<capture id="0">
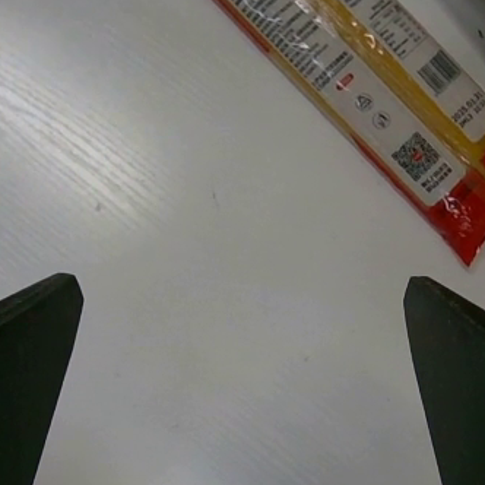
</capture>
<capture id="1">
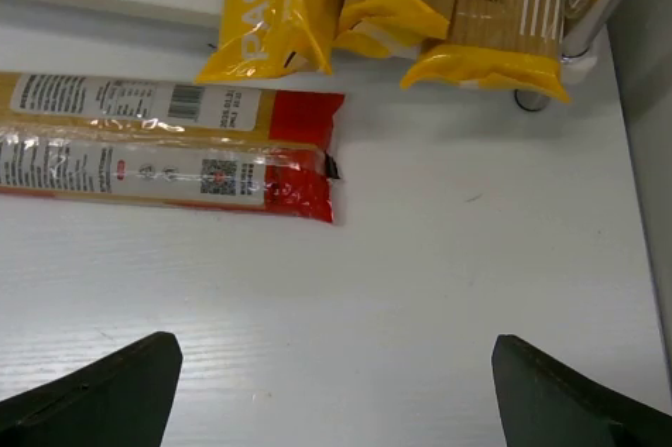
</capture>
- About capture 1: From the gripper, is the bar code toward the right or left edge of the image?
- Left.
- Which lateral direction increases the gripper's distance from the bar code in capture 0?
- Left.
